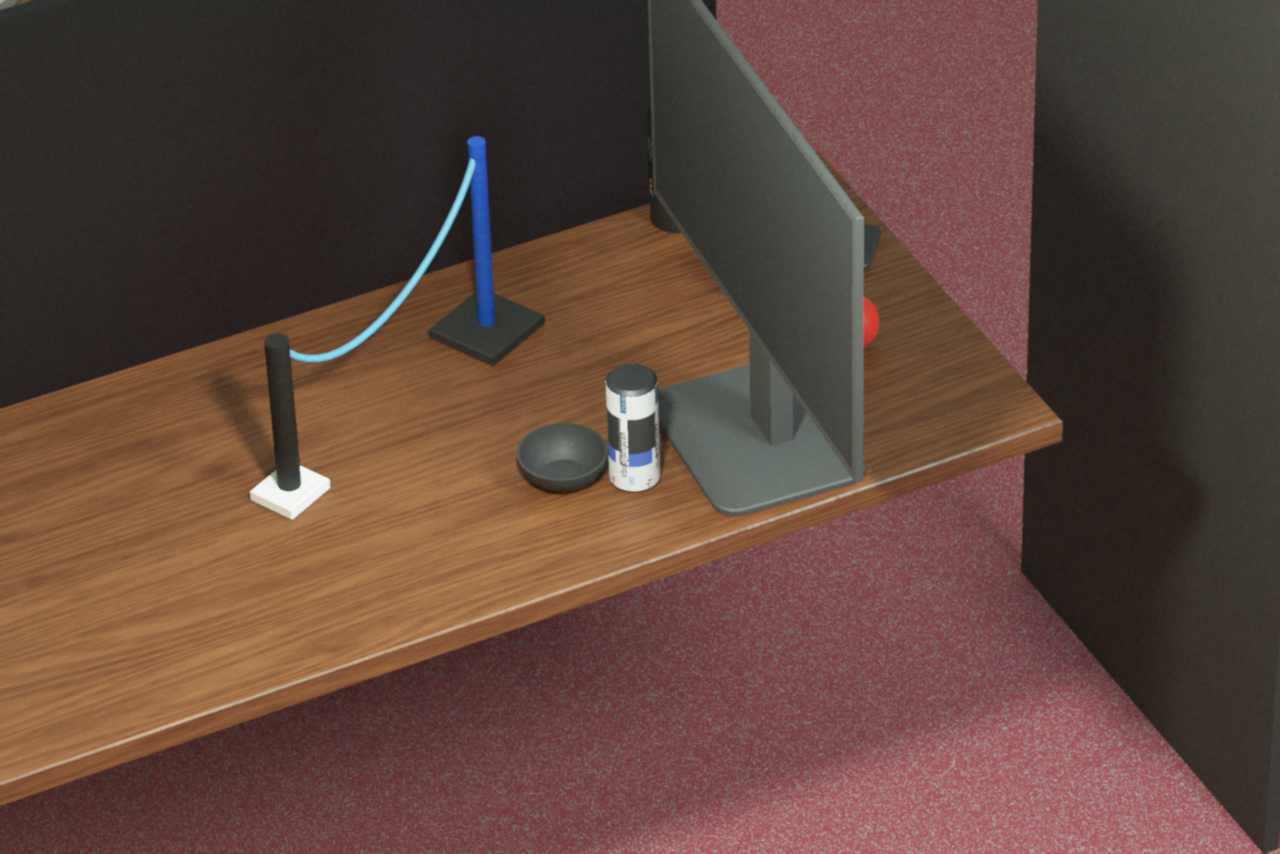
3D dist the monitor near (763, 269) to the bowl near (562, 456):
0.32 m
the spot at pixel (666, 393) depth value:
5.34 m
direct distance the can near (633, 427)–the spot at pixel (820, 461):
0.21 m
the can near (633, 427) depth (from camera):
5.17 m
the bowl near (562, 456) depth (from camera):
5.27 m
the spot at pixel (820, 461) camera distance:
5.25 m
